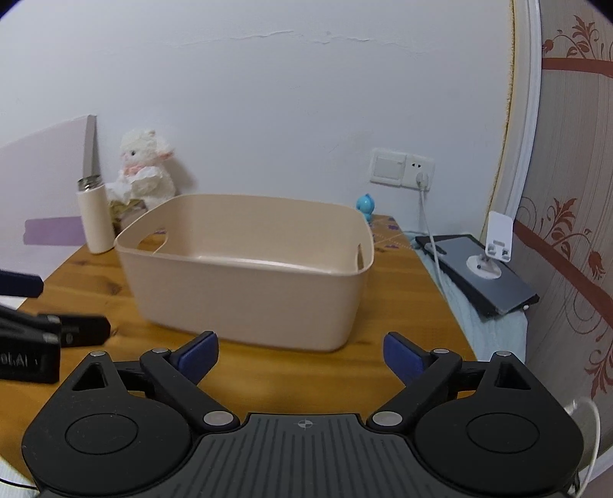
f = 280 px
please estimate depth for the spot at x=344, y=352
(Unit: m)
0.330
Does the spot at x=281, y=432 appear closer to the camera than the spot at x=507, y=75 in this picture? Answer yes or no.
Yes.
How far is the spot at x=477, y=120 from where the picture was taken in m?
0.600
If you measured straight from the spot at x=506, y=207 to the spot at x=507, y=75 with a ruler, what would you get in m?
0.409
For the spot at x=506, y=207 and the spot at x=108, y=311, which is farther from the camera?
spot at x=506, y=207
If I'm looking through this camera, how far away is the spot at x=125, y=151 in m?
0.552
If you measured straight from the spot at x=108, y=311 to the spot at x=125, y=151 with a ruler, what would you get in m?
0.427
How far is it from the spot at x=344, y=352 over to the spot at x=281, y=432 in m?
0.289
